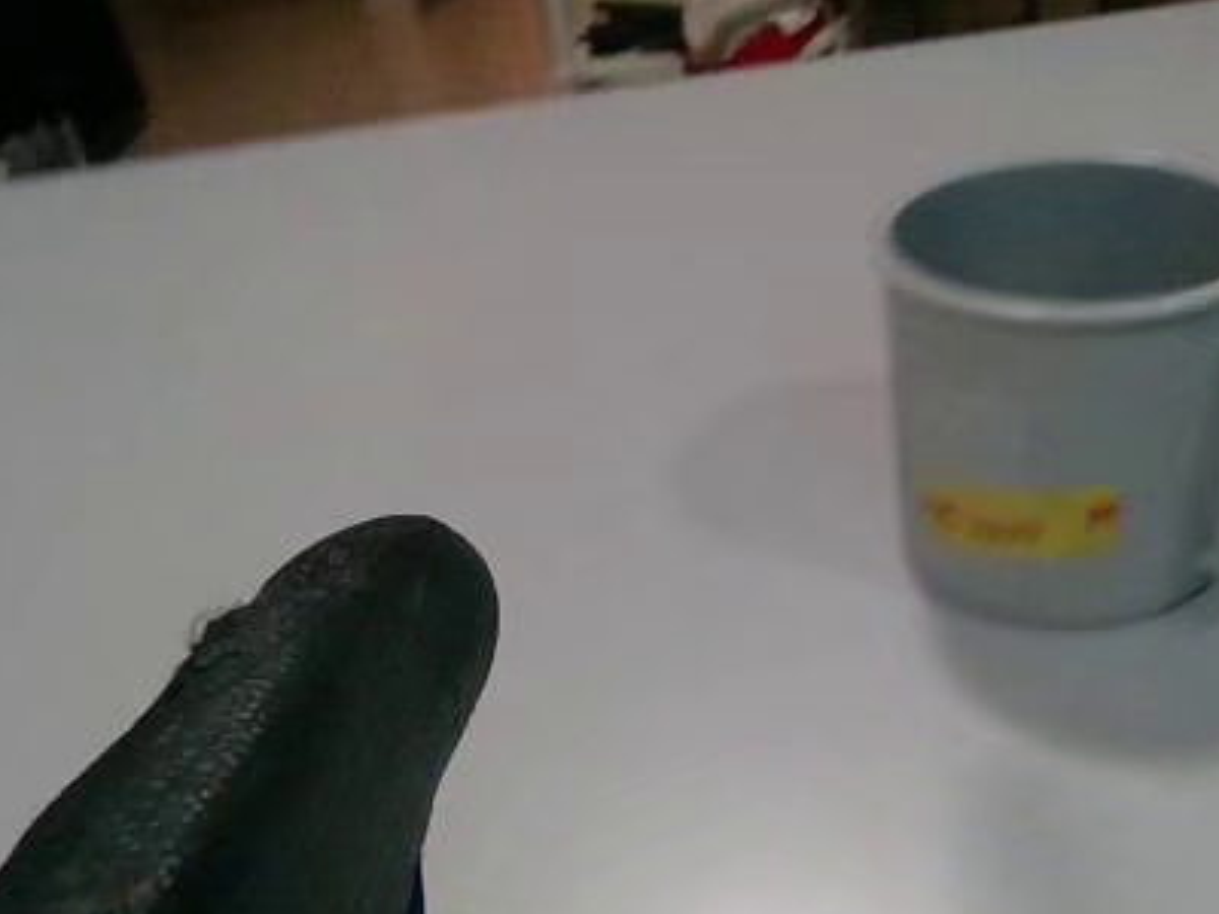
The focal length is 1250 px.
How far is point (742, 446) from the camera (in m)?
0.35
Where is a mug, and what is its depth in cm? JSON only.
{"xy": [1092, 397], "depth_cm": 23.5}
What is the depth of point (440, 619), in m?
0.09
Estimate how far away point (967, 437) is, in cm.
24.8
